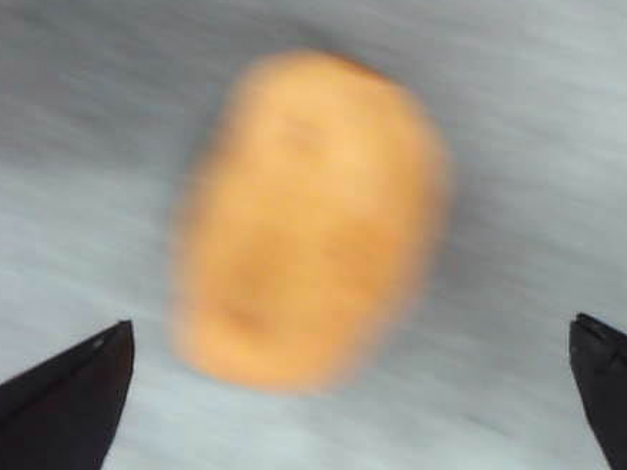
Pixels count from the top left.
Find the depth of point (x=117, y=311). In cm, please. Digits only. 25.8
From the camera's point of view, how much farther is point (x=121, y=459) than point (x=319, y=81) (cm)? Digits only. 13.7
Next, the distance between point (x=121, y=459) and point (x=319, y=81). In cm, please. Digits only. 21.1
